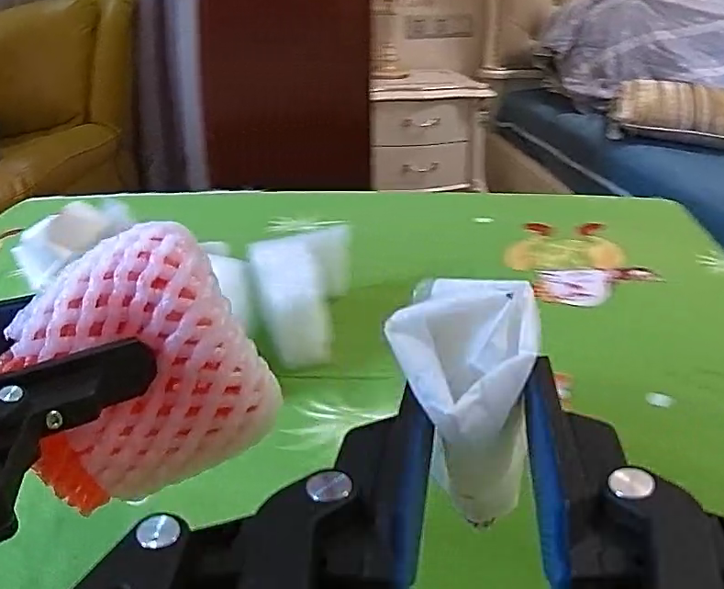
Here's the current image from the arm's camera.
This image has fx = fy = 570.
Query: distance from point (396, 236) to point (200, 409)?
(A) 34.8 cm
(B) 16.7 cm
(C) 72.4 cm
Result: (A) 34.8 cm
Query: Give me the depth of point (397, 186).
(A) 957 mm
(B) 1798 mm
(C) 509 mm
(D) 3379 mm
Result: (B) 1798 mm
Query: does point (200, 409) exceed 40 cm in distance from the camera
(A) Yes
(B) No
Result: (B) No
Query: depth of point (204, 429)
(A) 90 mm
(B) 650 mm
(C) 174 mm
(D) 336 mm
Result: (C) 174 mm
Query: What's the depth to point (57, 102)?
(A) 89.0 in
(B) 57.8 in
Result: (B) 57.8 in
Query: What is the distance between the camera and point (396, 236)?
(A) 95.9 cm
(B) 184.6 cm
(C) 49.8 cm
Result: (C) 49.8 cm
